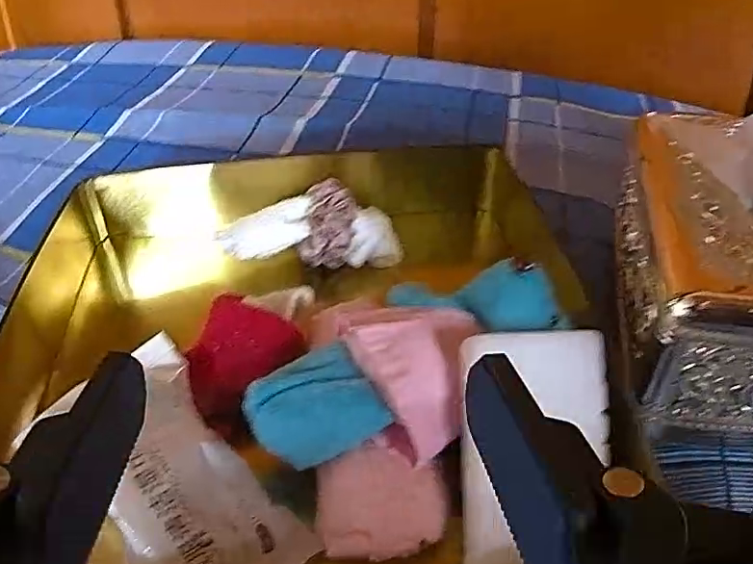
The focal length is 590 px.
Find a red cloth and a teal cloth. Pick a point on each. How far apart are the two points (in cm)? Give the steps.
Red cloth: pixel (237, 350), depth ~ 25.8 cm
Teal cloth: pixel (319, 413), depth ~ 21.3 cm
Offset across the image ~ 3.8 cm
Depth offset = 25.8 - 21.3 = 4.5 cm
Straight-line distance = sqrt(offset across the image**2 + depth offset**2) = sqrt(3.8**2 + 4.5**2) = 5.9 cm
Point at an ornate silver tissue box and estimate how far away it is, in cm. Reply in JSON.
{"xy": [742, 283], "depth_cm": 18.2}
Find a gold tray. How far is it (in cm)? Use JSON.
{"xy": [116, 206], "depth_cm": 37.8}
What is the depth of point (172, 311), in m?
0.338
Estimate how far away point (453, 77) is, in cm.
55.6
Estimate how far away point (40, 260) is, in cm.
30.6
